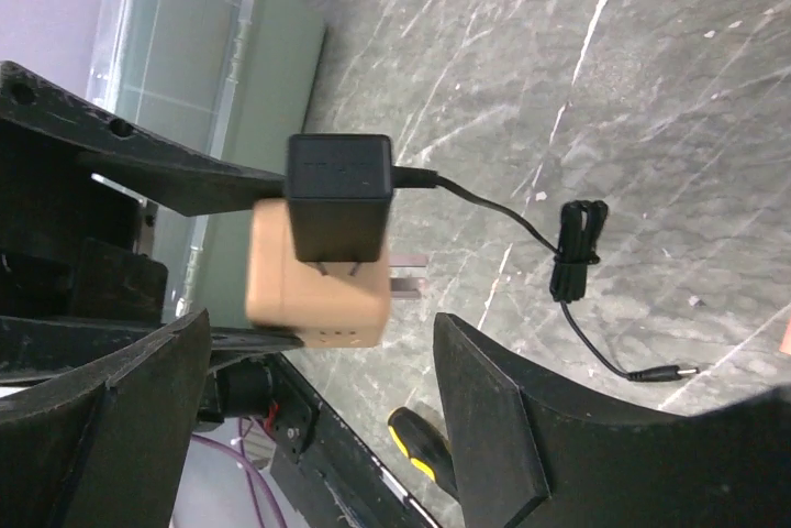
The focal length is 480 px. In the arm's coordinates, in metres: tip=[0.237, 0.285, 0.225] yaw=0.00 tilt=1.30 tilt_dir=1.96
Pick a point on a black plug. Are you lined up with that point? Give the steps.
Black plug: at (337, 180)
Going straight down, the gripper lands at: (628, 344)
Error right in the image ≈ 0.011 m (measured in the arm's xy plane; from this camera angle, the point appears left of the landing spot)
Error up in the image ≈ 0.042 m
Image right, in the arm's axes = (cos(yaw), sin(yaw)) = (cos(0.00), sin(0.00)) = (1.000, 0.000)
Image up, in the arm's axes = (-sin(yaw), cos(yaw)) = (0.000, 1.000)
Move = error right × image right + error up × image up = 0.011 × (1.000, 0.000) + 0.042 × (0.000, 1.000) = (0.011, 0.042) m
New position = tip + move = (0.237, 0.285) + (0.011, 0.042) = (0.248, 0.327) m
Length of the move = √(0.011² + 0.042²) = 0.043 m
Lined up (within 0.02 m)? 0.043 ≥ 0.02, so no
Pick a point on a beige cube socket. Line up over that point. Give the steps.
Beige cube socket: at (324, 299)
Going straight down, the gripper lands at: (628, 344)
Error right in the image ≈ -0.027 m
Error up in the image ≈ 0.011 m
Image right, in the arm's axes = (cos(yaw), sin(yaw)) = (cos(0.00), sin(0.00)) = (1.000, 0.000)
Image up, in the arm's axes = (-sin(yaw), cos(yaw)) = (0.000, 1.000)
Move = error right × image right + error up × image up = -0.027 × (1.000, 0.000) + 0.011 × (0.000, 1.000) = (-0.027, 0.011) m
New position = tip + move = (0.237, 0.285) + (-0.027, 0.011) = (0.210, 0.296) m
Length of the move = √((-0.027)² + 0.011²) = 0.029 m
Lined up already (within 0.02 m)? 0.029 ≥ 0.02, so no
